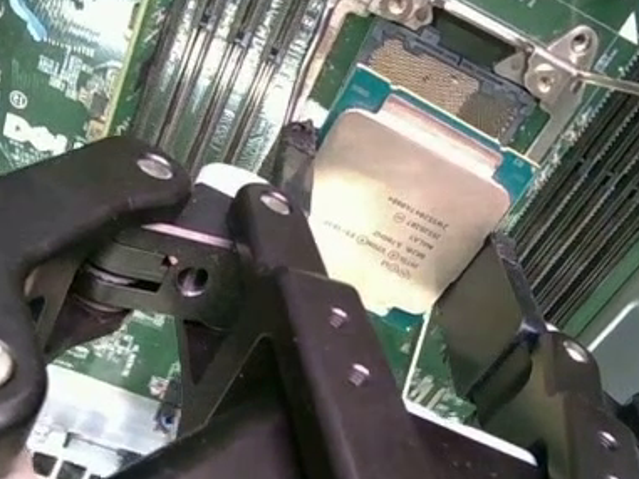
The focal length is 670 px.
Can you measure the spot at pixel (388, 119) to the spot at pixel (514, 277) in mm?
Around 43 mm, point to point.
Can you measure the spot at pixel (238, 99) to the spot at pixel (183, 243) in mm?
Around 100 mm, point to point.
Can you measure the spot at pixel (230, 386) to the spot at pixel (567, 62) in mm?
Around 139 mm, point to point.
